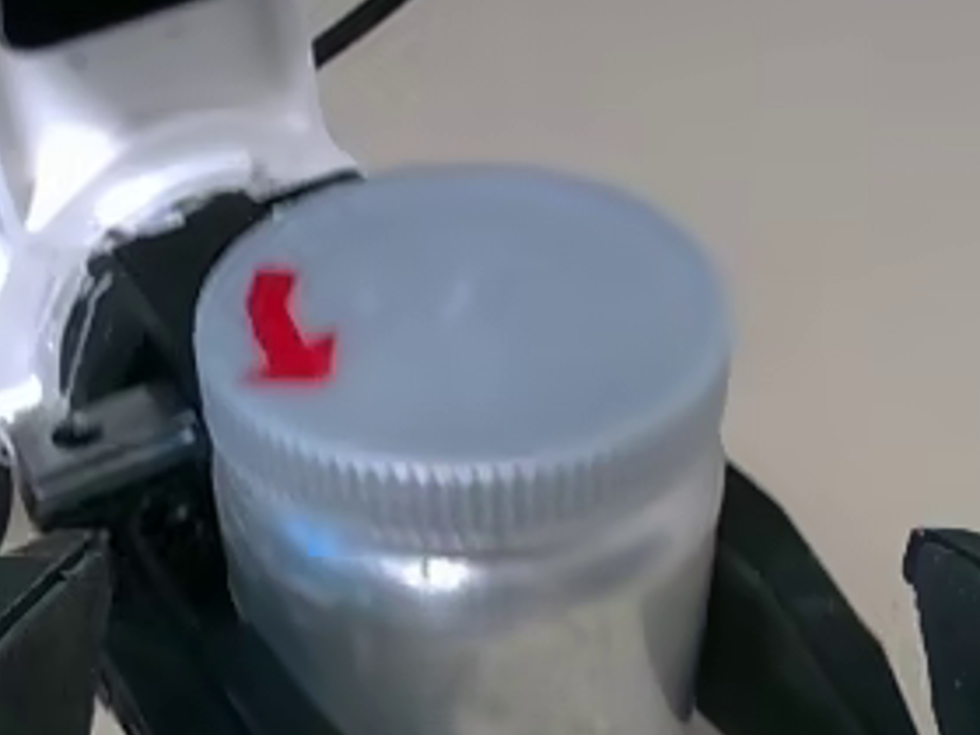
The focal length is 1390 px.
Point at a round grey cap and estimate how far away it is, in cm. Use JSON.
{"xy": [446, 358], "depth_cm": 12.9}
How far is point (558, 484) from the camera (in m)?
0.119
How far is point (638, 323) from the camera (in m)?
0.130
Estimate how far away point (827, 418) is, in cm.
39.0
